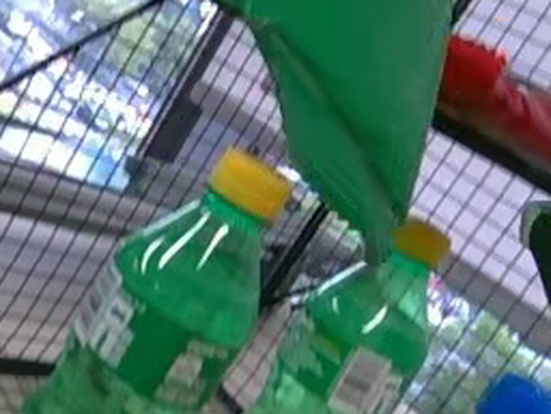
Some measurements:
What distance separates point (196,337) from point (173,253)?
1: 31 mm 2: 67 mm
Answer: 1
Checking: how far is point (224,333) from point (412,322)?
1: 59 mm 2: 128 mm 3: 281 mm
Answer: 2
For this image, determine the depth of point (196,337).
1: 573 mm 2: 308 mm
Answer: 2
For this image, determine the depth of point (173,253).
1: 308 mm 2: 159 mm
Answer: 1
